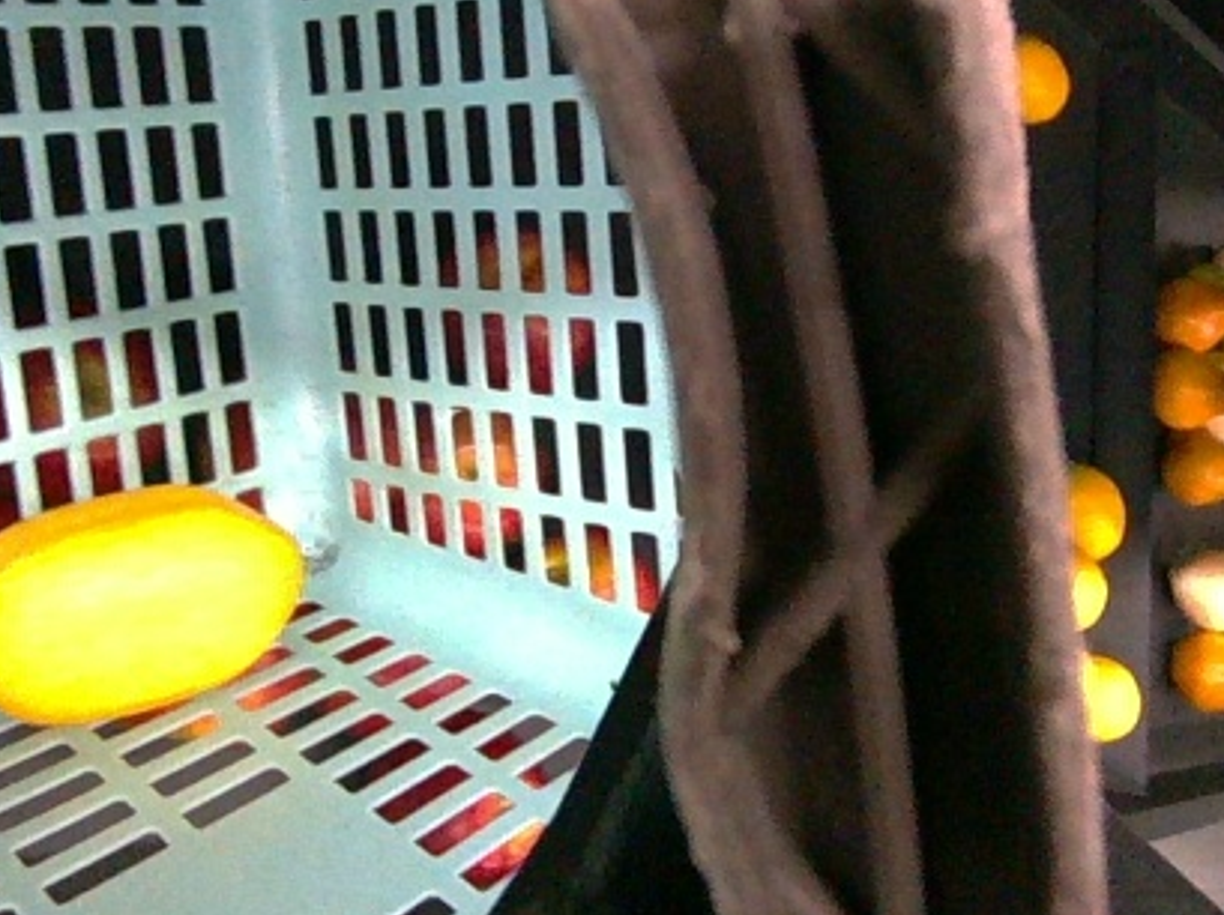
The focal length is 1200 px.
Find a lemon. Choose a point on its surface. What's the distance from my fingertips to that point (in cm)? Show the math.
Where the fingertips would meet: at (759, 547), depth ≈ 10.2 cm
Lemon: at (121, 599), depth ≈ 27.6 cm
Forward = object depth - fingertip depth = 27.6 - 10.2 = 17.4 cm
Right of the fingertips ≈ -13.3 cm
Down from the fingertips ≈ 4.9 cm
Distance = √(forward² + right² + down²) = √(17.4² + (-13.3)² + 4.9²) = 22.4 cm
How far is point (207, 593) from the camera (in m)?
0.288
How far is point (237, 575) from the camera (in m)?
0.293
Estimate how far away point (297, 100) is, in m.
0.331
